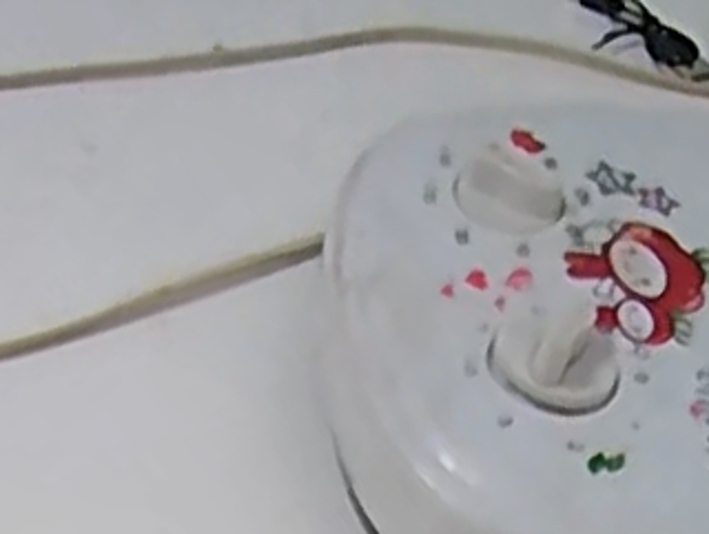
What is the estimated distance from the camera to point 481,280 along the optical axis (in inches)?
13.03

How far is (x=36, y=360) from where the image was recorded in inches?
13.74

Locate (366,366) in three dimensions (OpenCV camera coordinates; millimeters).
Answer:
(3, 24, 305)

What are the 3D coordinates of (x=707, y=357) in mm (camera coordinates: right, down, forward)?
(86, 22, 319)

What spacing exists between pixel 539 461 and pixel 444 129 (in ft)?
0.431

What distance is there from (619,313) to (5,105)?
22.2cm

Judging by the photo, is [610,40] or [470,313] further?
[610,40]

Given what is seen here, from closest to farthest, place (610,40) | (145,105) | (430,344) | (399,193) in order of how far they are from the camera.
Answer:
(430,344), (399,193), (145,105), (610,40)

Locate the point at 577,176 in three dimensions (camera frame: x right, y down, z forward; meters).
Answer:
(0.062, -0.026, 0.367)

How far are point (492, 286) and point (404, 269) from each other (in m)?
0.023

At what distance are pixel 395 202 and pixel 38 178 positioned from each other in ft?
0.434

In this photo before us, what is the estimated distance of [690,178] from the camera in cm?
37.5

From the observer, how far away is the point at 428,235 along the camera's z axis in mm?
342

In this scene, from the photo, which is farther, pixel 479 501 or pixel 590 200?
pixel 590 200

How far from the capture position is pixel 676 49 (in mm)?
509

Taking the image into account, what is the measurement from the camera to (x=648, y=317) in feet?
1.072

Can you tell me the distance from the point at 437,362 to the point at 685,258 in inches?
3.33

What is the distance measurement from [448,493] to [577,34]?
0.950 feet

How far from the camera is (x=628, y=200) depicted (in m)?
0.363

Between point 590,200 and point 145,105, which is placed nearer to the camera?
point 590,200

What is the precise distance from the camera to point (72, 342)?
1.171 ft

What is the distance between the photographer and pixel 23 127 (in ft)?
1.381

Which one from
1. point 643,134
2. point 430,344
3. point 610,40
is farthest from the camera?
point 610,40
